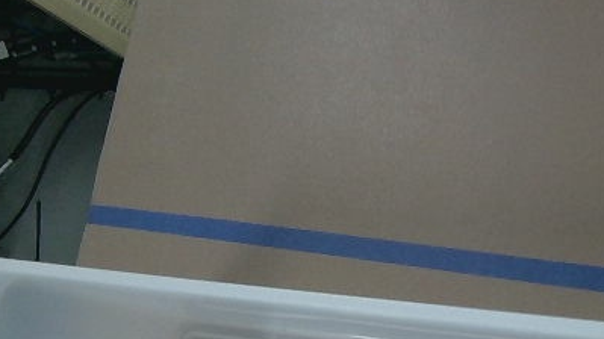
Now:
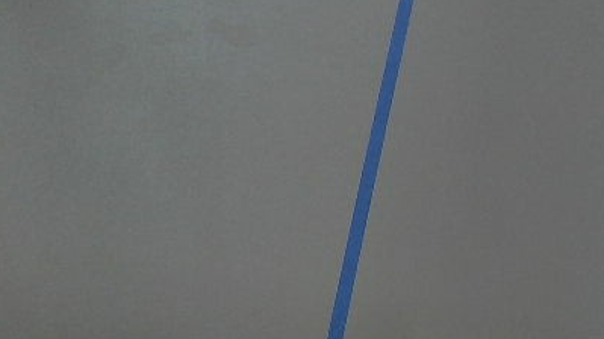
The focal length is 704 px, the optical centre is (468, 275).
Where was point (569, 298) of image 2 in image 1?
out of view
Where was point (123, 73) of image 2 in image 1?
out of view
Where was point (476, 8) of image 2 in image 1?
out of view
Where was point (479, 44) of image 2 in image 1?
out of view
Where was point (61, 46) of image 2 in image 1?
out of view
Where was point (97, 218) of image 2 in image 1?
[557, 9]
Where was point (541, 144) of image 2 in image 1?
out of view
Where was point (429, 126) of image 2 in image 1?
out of view
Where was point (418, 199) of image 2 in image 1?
out of view
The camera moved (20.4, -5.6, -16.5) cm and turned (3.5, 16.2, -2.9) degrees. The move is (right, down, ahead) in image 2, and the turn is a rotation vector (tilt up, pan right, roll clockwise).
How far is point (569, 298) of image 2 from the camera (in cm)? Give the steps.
Same point in image 1: out of view, so can't triangulate
Depth ≈ 45.6 cm
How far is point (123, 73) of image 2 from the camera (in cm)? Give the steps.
Same point in image 1: out of view, so can't triangulate
Depth ≈ 49.1 cm
